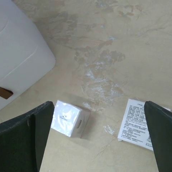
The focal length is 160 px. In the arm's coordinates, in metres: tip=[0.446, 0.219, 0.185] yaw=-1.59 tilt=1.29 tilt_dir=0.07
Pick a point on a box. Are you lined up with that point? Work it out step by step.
Box: at (69, 118)
Where the gripper would land if it went straight down: (124, 126)
Offset right in the picture ≈ -0.096 m
Offset up in the picture ≈ 0.013 m
Picture right, in the arm's axes = (cos(yaw), sin(yaw)) = (cos(-1.59), sin(-1.59)) = (-0.019, -1.000)
Picture up, in the arm's axes = (-sin(yaw), cos(yaw)) = (1.000, -0.019)
Move = offset right · picture right + offset up · picture up = -0.096 · (-0.019, -1.000) + 0.013 · (1.000, -0.019) = (0.015, 0.096) m
Target = tip + move = (0.446, 0.219) + (0.015, 0.096) = (0.461, 0.315) m
Distance to move = √(0.015² + 0.096²) = 0.097 m
Lined up (within 0.02 m)? 0.097 ≥ 0.02, so no
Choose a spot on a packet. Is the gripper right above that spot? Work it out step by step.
Packet: at (134, 124)
Where the gripper would land if it went straight down: (124, 126)
Offset right in the picture ≈ 0.018 m
Offset up in the picture ≈ 0.003 m
Picture right, in the arm's axes = (cos(yaw), sin(yaw)) = (cos(-1.59), sin(-1.59)) = (-0.019, -1.000)
Picture up, in the arm's axes = (-sin(yaw), cos(yaw)) = (1.000, -0.019)
Move = offset right · picture right + offset up · picture up = 0.018 · (-0.019, -1.000) + 0.003 · (1.000, -0.019) = (0.003, -0.018) m
Target = tip + move = (0.446, 0.219) + (0.003, -0.018) = (0.449, 0.201) m
Distance to move = √(0.003² + (-0.018)²) = 0.018 m
Lined up (within 0.02 m)? 0.018 < 0.02, so yes
